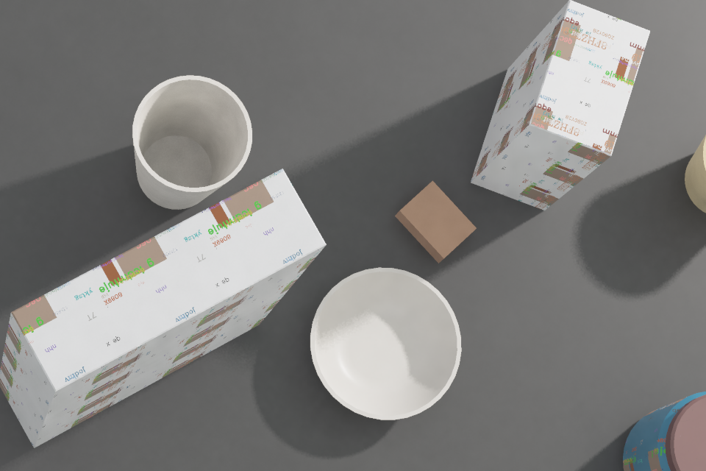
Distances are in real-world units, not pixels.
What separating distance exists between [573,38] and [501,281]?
22.0 cm

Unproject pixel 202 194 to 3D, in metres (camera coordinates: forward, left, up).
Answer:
(1.540, 0.104, 0.028)

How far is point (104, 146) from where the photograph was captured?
1.62 meters

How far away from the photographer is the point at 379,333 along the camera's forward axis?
162.9cm

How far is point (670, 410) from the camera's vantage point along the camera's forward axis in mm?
1570

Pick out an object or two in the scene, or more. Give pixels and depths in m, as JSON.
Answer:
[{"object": "block", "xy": [435, 221], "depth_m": 1.640}, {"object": "cup", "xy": [189, 140], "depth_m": 1.633}]

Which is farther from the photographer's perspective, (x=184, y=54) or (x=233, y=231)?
(x=184, y=54)

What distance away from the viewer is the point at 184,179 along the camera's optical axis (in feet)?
5.34

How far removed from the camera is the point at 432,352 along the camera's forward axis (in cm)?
162.7

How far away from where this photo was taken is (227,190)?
1.64 meters

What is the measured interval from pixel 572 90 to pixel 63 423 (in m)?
0.41

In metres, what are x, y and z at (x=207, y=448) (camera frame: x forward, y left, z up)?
(1.593, 0.104, -0.152)

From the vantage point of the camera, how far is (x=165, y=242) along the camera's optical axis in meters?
1.32

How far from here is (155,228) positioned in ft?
5.31

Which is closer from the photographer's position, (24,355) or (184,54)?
(24,355)

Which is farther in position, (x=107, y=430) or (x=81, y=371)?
(x=107, y=430)

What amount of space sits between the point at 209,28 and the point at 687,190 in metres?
0.38

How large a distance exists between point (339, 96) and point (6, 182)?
254 mm
